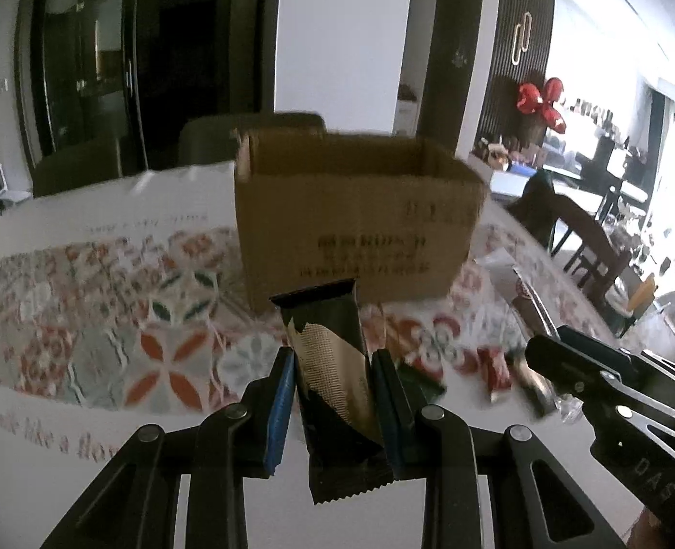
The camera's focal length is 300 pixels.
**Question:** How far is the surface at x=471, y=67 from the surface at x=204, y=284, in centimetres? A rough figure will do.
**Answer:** 297

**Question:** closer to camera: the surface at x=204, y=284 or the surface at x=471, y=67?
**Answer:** surface at x=204, y=284

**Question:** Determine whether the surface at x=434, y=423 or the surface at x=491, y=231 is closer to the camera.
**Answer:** surface at x=434, y=423

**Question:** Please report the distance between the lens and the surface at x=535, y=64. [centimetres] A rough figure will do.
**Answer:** 171

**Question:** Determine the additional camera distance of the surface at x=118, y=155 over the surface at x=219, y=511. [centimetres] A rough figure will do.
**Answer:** 53

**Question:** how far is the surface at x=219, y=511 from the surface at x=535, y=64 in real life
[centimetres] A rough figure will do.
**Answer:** 314

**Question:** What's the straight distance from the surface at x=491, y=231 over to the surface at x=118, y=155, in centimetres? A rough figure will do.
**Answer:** 88

